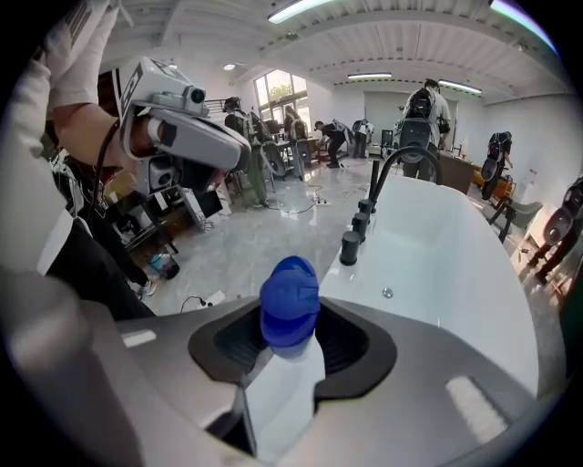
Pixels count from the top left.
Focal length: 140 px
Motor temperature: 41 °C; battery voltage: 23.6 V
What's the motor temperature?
The motor temperature is 41 °C.
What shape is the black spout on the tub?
It is a curved arch that bends over at the top.
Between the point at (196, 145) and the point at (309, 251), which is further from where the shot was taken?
the point at (309, 251)
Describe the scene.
A gripper holds a blue object beside a white tub with black fittings in a bright, white-walled room. Several people, some wearing backpacks, are standing or bending over around the room. On the left, someone in a white top has a grey device at their hand, and there are windows and ceiling lights in the background.
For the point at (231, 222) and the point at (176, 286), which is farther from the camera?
the point at (231, 222)
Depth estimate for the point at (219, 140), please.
3.5 inches
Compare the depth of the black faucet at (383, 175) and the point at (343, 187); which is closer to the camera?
the black faucet at (383, 175)
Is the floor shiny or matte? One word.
Shiny
